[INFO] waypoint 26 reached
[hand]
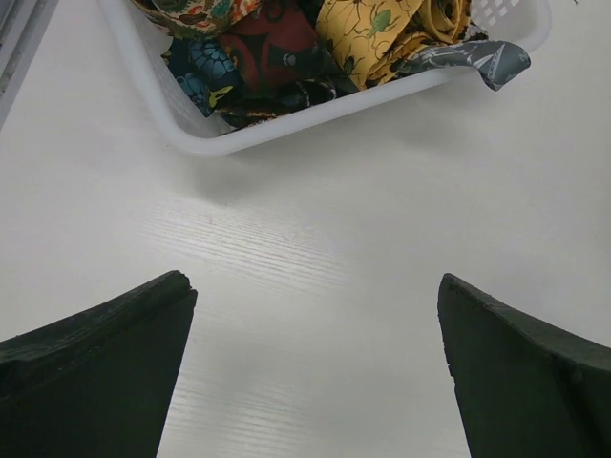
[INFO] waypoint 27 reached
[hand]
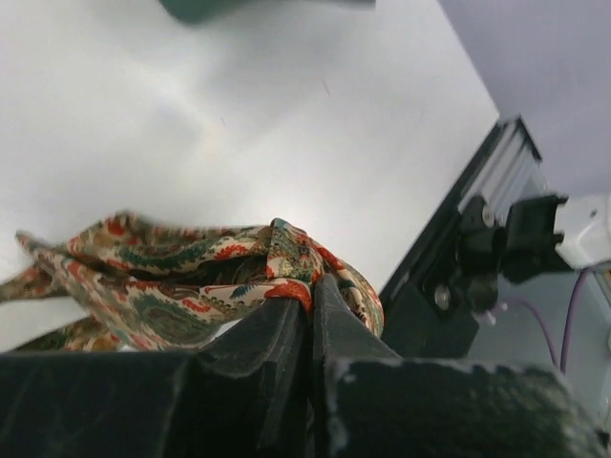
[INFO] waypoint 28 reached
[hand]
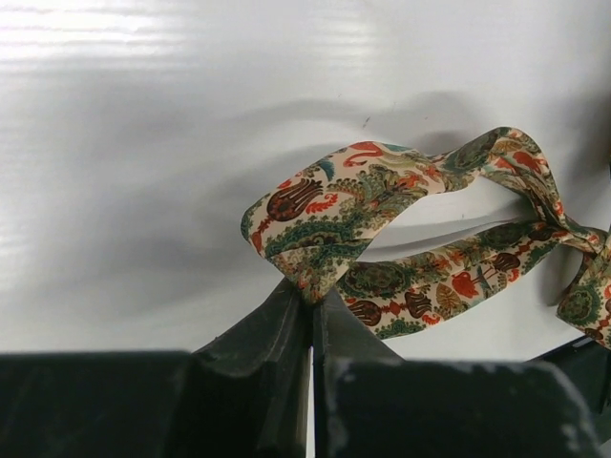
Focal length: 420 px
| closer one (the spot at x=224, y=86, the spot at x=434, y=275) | The spot at x=224, y=86. |
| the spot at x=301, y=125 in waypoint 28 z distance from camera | 18.3 centimetres. |
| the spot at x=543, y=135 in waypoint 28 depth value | 25.3 centimetres. |
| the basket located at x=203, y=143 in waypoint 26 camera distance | 29.0 centimetres. |
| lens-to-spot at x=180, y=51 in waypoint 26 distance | 33.7 centimetres. |
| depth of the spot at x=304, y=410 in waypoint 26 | 37.1 centimetres. |
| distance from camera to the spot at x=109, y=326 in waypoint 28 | 17.3 centimetres. |
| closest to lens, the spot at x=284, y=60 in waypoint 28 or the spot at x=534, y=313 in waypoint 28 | The spot at x=284, y=60 in waypoint 28. |
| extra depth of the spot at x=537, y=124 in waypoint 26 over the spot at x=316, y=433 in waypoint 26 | 8.4 centimetres. |
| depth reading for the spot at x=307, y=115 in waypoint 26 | 30.2 centimetres. |
